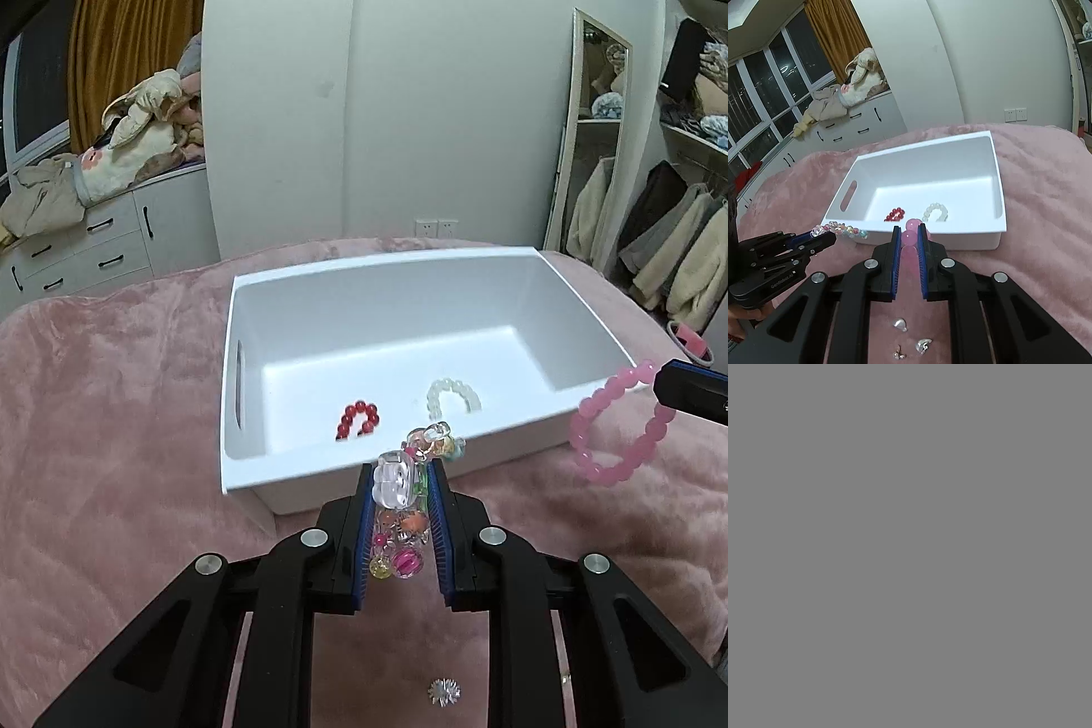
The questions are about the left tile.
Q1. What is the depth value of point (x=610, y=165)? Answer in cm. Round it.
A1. 129

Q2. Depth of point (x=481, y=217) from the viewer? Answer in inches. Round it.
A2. 46

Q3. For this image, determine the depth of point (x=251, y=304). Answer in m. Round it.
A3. 0.28

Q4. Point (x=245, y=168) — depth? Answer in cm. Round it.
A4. 79

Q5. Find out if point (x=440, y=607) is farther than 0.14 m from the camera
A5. Yep

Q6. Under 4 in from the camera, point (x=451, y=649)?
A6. Nope

